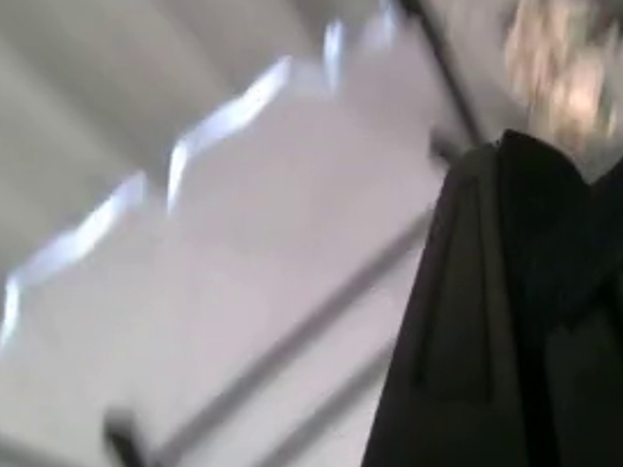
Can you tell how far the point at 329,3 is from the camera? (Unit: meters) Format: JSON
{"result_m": 1.549}

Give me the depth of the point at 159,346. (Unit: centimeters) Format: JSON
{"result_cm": 139.1}

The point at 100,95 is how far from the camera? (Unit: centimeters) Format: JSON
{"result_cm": 143.6}

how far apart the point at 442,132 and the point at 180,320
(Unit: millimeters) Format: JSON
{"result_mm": 583}

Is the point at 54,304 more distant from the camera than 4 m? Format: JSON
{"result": false}

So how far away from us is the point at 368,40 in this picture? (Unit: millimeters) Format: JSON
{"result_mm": 1596}

